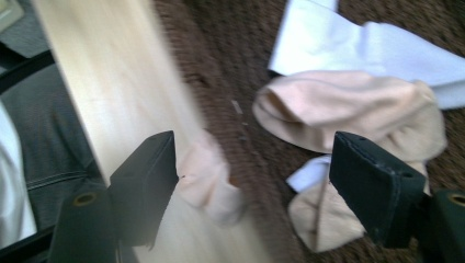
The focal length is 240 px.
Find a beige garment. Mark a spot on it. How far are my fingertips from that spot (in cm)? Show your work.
Where the fingertips would meet: pixel (250, 145), depth ~ 11.2 cm
Beige garment: pixel (205, 189), depth ~ 25.6 cm
Forward = object depth - fingertip depth = 25.6 - 11.2 = 14.4 cm
Right of the fingertips ~ -3.7 cm
Down from the fingertips ~ 5.6 cm
Total distance = sqrt(forward**2 + right**2 + down**2) = sqrt(14.4**2 + (-3.7)**2 + 5.6**2) = 15.9 cm
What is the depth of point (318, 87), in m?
0.198
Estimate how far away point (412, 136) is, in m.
0.200
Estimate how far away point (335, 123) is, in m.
0.198
